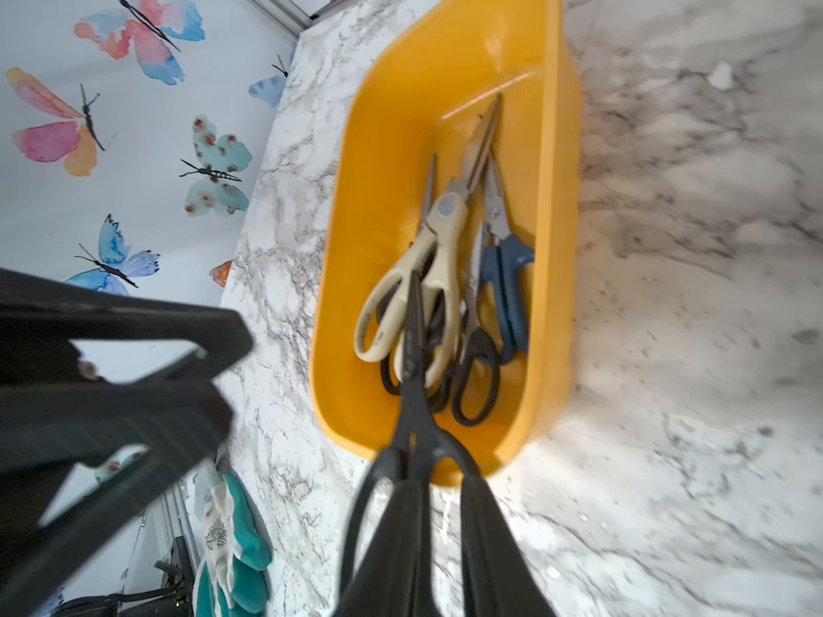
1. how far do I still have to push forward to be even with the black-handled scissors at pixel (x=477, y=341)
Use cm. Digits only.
10.4
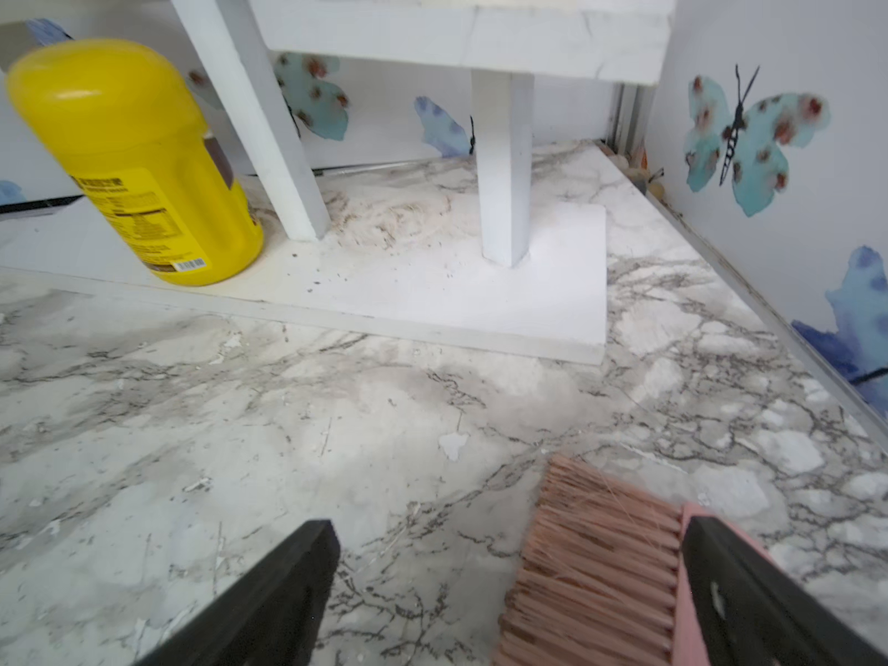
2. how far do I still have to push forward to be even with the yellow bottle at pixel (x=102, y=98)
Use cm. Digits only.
14.2
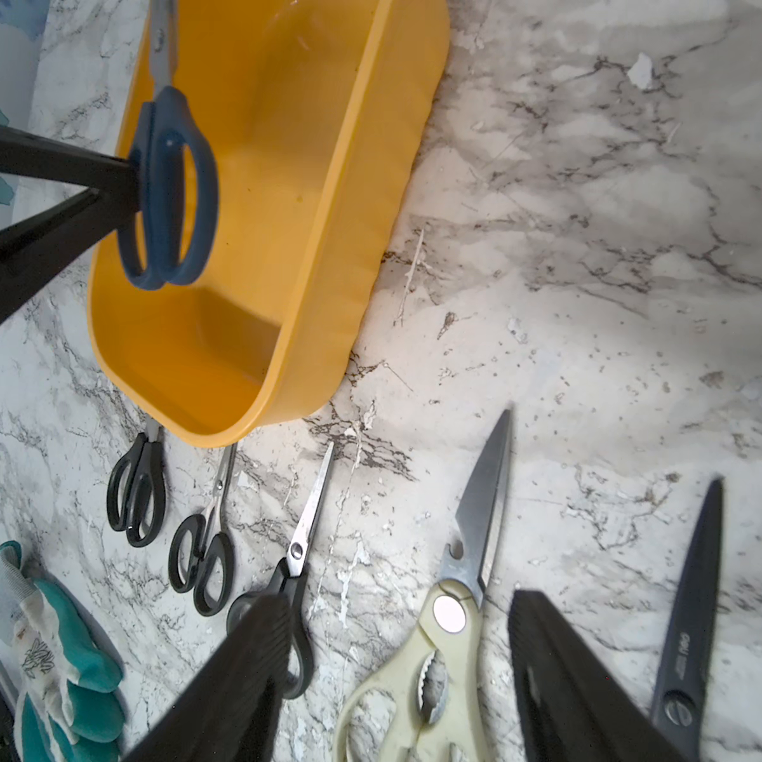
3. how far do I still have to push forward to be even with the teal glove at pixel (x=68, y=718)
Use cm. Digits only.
11.4
